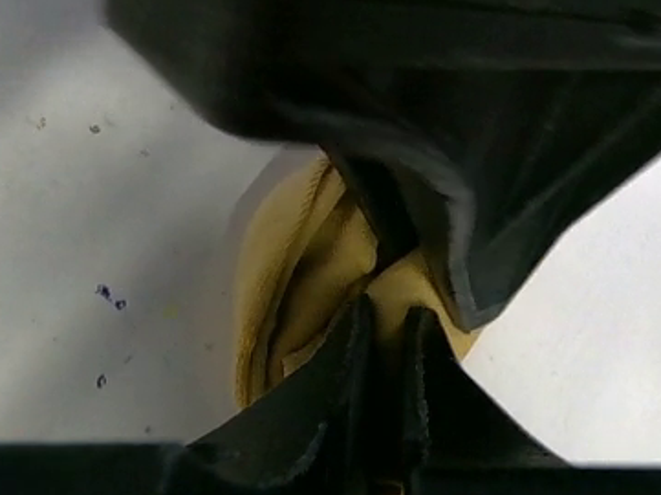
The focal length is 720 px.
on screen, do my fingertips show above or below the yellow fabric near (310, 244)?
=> Below.
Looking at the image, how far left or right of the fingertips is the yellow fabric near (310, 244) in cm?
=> Left: 1.7 cm.
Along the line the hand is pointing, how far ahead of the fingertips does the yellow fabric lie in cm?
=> 0.9 cm.
